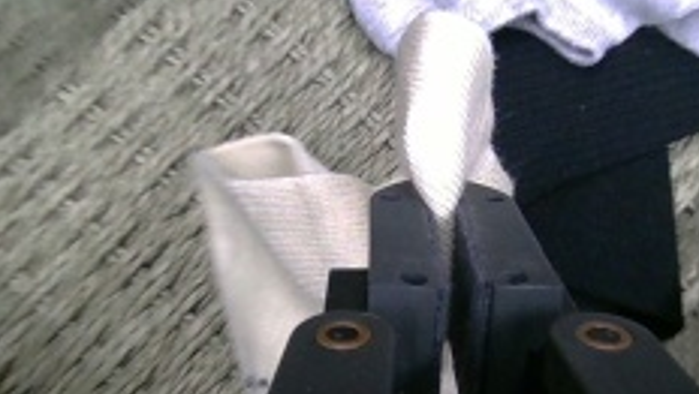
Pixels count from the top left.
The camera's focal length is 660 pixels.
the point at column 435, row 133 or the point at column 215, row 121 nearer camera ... The point at column 435, row 133.
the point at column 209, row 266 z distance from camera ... 7.7 inches.
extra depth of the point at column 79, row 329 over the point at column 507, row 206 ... 3.3 inches.
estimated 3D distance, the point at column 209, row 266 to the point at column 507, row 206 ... 4.3 inches.
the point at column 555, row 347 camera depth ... 2.9 inches.
